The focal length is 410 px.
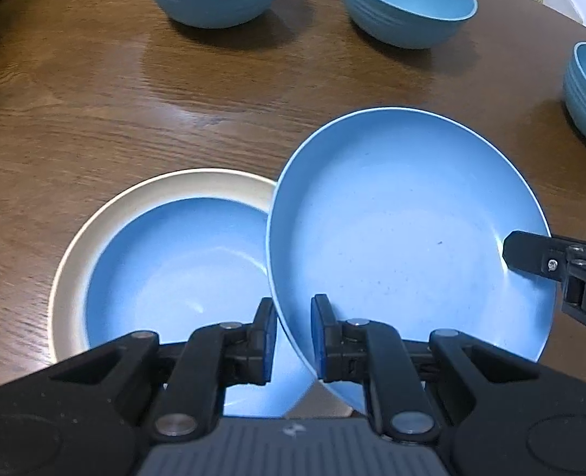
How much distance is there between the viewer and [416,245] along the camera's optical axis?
194 millimetres

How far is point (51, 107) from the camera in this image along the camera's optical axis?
1.010 feet

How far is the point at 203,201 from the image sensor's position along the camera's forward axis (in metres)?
0.252

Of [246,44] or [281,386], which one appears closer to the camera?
[281,386]

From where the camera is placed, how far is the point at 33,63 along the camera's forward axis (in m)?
0.326

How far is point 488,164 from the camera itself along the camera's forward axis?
193 millimetres

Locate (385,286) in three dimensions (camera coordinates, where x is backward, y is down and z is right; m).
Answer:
(-0.185, 0.023, 0.043)

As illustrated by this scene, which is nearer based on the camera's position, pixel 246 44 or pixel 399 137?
pixel 399 137

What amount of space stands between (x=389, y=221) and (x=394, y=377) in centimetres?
12.5

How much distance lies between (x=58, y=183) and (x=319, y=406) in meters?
0.251

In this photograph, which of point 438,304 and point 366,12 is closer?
point 438,304

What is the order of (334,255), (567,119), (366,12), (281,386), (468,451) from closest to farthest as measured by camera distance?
(468,451) < (334,255) < (281,386) < (366,12) < (567,119)

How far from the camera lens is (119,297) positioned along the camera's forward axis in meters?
0.240

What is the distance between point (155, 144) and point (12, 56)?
22.8 centimetres

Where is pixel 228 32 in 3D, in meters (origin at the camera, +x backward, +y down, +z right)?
(-0.370, -0.206, -0.066)

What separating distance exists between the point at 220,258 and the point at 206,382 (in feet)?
0.622

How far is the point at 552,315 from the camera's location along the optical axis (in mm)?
168

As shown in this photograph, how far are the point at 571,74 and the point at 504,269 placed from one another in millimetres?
329

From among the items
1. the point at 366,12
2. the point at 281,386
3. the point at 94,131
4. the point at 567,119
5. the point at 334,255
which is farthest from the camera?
the point at 567,119

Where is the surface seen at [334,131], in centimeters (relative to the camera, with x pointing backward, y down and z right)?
(-18.6, -5.0, 2.0)

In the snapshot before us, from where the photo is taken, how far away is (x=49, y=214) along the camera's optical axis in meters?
0.270

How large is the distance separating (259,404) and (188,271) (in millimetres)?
96

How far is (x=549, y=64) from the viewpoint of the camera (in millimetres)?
446
